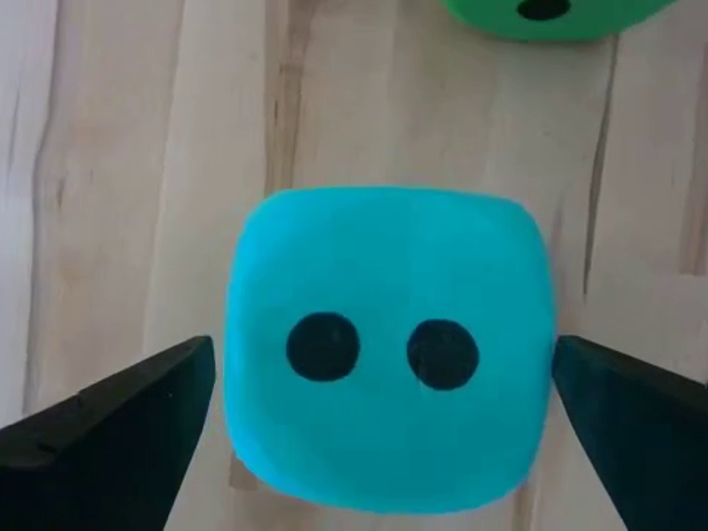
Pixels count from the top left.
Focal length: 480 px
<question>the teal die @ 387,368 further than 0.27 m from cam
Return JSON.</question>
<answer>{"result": false}</answer>
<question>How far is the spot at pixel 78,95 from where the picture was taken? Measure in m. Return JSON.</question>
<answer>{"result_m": 0.199}</answer>
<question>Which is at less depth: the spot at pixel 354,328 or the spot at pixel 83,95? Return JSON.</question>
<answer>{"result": "spot at pixel 354,328"}</answer>
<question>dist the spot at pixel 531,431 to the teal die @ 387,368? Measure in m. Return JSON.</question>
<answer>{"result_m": 0.036}</answer>
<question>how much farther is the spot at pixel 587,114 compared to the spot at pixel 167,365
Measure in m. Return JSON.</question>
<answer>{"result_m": 0.101}</answer>
